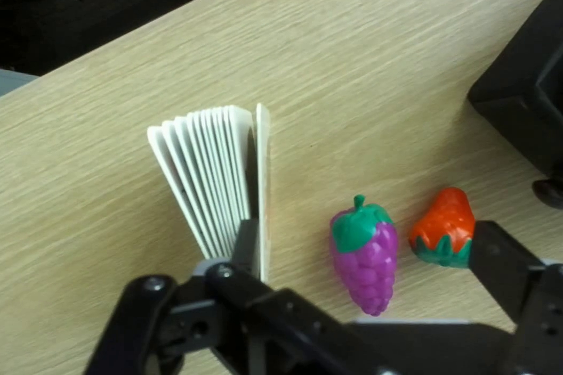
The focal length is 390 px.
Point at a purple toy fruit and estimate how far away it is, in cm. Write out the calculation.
Position in the image: (364, 241)
Edges: (332, 255), (396, 255)
Size in the image = 396 - 332 = 64 px
Actual size ≈ 3.8 cm
Distance = focal length · actual size / size in the image = 390 · 3.8 / 64 = 23.2 cm
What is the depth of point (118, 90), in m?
0.252
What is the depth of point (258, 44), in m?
0.250
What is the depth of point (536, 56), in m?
0.206
